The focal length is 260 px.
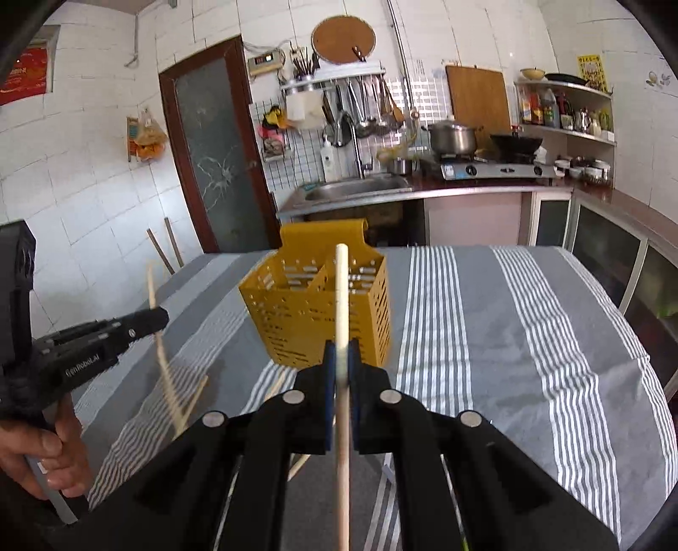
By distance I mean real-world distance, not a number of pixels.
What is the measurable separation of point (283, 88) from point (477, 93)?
1.17m

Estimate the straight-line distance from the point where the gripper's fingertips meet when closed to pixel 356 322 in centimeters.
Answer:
11.3

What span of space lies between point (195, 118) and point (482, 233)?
1.84 metres

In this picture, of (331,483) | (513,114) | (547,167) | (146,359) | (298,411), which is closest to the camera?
(298,411)

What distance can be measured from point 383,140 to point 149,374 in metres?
1.50

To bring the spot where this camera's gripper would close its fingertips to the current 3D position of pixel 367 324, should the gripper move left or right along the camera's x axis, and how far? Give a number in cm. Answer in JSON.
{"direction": "right", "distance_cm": 2.4}

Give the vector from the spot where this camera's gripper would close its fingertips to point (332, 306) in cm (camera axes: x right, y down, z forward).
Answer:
(-0.7, -1.1, 11.0)

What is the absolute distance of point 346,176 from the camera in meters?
1.44

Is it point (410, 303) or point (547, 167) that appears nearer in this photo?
point (410, 303)

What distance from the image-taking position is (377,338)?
25.6cm

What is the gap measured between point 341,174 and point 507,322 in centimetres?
133.1

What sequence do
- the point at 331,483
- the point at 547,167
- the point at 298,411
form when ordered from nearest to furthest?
the point at 298,411
the point at 331,483
the point at 547,167

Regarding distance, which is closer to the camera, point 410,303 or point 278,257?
point 278,257

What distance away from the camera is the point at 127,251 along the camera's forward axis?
47.51 inches

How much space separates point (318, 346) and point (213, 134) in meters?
1.66

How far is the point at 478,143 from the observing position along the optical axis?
4.030 feet

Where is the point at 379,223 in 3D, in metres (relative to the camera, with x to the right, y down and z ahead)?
(0.179, -0.247, 1.138)

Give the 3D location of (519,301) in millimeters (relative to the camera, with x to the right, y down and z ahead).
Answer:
(281, 36, 337)

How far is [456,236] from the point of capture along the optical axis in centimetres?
111.1

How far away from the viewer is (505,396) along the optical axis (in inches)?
8.63

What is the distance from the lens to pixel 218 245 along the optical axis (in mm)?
1749

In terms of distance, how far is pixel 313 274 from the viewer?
326 mm

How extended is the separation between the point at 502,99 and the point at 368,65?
0.89 m

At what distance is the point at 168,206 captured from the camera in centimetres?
155.9

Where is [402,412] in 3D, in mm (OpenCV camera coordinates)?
(19, 41, 71)

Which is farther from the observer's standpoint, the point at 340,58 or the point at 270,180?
the point at 270,180

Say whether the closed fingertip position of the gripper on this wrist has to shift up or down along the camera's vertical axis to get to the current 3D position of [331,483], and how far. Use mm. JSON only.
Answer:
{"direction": "down", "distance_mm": 152}
